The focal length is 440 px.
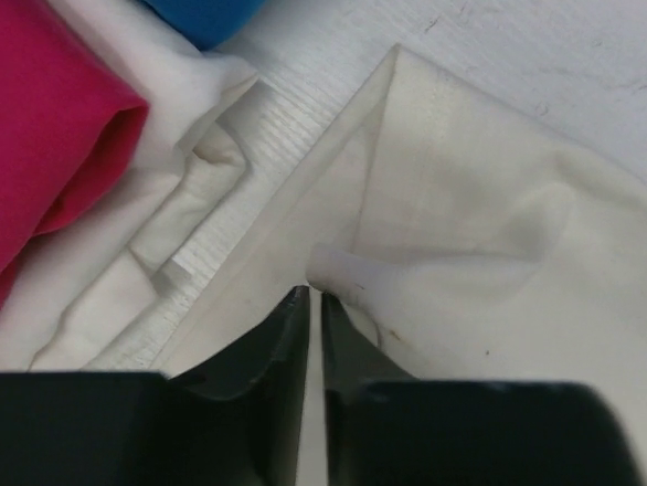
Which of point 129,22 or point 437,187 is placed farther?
point 437,187

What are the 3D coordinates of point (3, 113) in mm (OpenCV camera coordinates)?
(-77, -31, 106)

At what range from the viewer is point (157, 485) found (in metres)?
0.031

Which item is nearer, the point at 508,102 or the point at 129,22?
the point at 129,22

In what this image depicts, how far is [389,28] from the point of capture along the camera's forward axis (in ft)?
0.513

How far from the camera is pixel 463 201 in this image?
160 mm

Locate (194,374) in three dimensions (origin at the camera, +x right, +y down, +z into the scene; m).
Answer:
(-0.023, 0.023, 0.076)

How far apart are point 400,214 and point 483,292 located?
0.140 feet

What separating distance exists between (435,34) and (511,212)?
7.0cm

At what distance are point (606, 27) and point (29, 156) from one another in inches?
7.46

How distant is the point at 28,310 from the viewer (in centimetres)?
14.6

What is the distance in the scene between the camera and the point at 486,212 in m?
0.161

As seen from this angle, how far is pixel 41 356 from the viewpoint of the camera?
0.162 metres

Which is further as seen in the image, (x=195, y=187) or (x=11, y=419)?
(x=195, y=187)

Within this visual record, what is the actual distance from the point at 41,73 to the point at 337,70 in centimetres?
9.4

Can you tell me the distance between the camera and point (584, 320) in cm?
16.9

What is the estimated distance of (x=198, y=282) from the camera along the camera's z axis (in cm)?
17.0

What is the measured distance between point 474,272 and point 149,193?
0.117 metres

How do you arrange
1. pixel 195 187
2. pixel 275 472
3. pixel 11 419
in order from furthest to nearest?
pixel 195 187 → pixel 275 472 → pixel 11 419

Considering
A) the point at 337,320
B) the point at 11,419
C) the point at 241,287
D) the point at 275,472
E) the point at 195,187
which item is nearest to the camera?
the point at 11,419

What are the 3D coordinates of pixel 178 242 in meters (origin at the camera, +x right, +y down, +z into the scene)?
(-0.055, 0.000, 0.164)

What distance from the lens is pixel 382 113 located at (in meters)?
0.160

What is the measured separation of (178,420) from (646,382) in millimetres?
204
